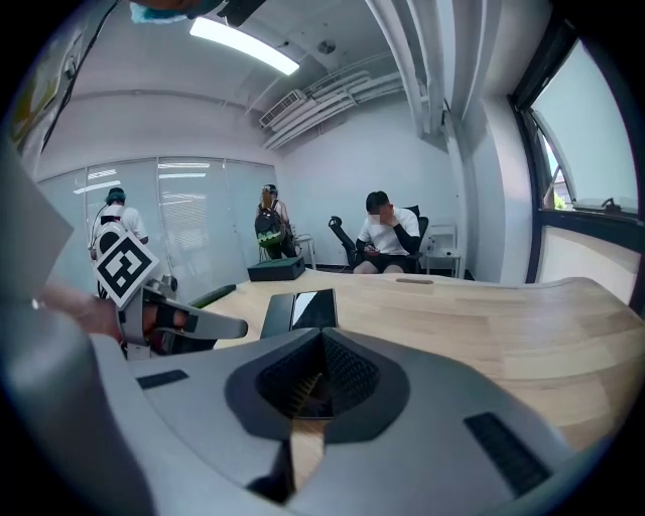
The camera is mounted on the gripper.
Operator: Need the closer of the spot at pixel (x=421, y=192) and the phone located at (x=299, y=310) to the camera.
Robot: The phone located at (x=299, y=310)
Operator: Check whether the distance from the camera to the spot at pixel (x=325, y=166) exceeds 1 meter. (Y/N)
Robot: Y
Operator: If I'm looking through this camera, how far away is the spot at pixel (x=264, y=213)? A rough figure will do.
Robot: About 1.7 meters
Operator: Which has the lower depth value, the spot at pixel (x=312, y=194) or the spot at pixel (x=299, y=120)?
Robot: The spot at pixel (x=299, y=120)
Operator: how far away is the spot at pixel (x=358, y=158) from the camera in this shot
A rough figure will do.
Robot: About 2.2 meters
Operator: Let me know the depth of the spot at pixel (x=274, y=119). A rough figure will do.
Robot: About 2.0 meters
